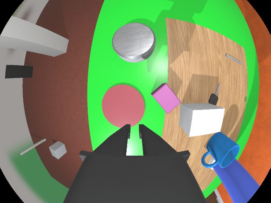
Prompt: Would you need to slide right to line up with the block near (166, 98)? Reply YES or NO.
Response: YES.

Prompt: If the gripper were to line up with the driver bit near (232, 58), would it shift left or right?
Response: right

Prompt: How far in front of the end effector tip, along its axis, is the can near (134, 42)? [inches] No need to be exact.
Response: 2

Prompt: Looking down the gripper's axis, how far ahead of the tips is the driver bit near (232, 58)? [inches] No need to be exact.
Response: 2

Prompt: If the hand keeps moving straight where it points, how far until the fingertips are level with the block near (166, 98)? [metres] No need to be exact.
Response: 0.04

